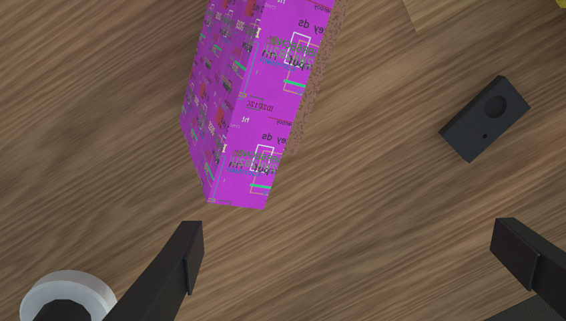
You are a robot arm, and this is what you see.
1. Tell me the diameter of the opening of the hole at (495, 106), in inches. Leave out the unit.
0.8
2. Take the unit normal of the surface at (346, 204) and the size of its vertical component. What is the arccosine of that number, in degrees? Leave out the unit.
0
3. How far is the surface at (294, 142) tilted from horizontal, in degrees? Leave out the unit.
0
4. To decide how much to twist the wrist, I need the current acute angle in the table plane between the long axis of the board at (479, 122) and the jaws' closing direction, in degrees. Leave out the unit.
47
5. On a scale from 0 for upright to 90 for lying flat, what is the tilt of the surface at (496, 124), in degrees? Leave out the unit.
90
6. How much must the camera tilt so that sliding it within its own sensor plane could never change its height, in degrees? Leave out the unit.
20
